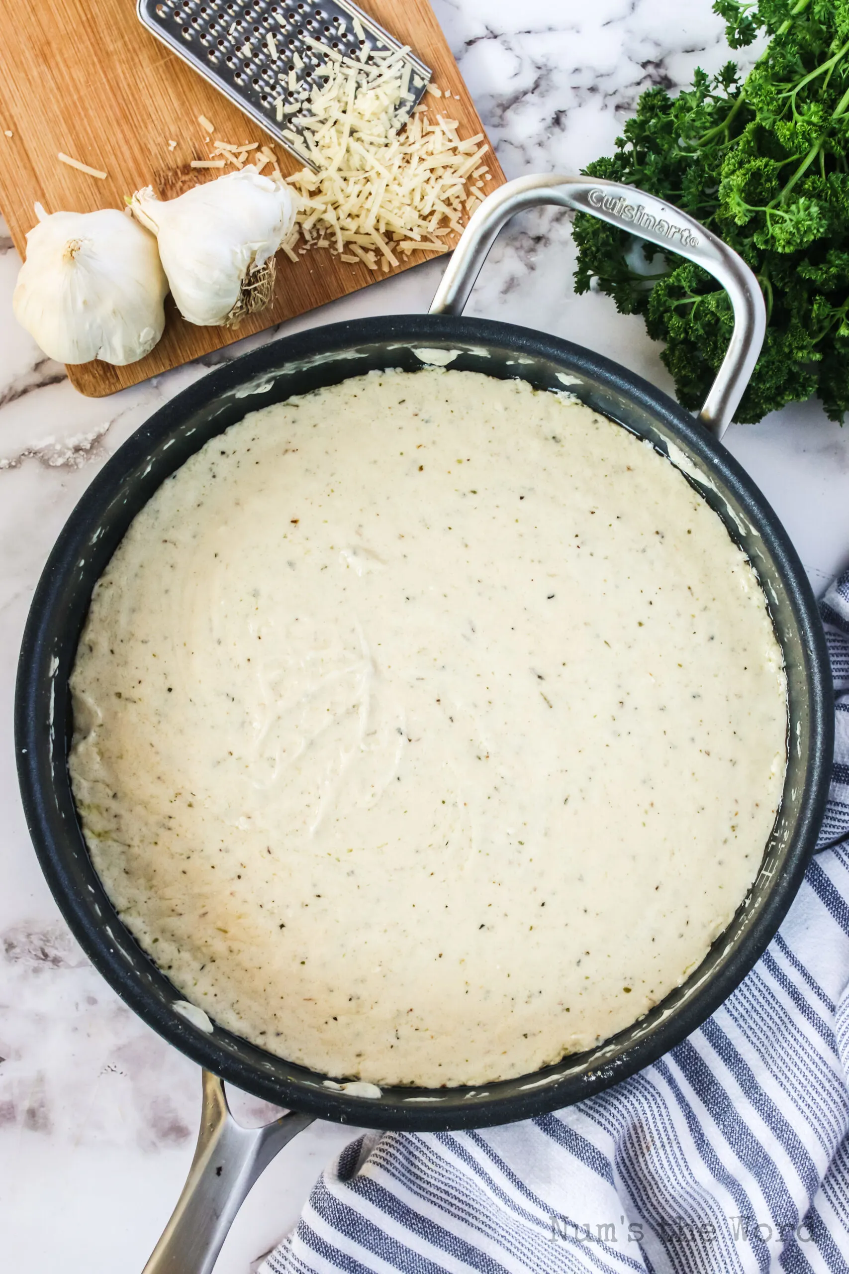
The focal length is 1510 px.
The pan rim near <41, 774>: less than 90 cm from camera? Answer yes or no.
yes

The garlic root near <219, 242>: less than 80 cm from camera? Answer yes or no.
yes

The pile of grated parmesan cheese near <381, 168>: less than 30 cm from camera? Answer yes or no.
no

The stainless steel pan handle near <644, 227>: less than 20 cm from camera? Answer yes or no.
no

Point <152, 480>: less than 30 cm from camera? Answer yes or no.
no

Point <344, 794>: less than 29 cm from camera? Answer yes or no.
no

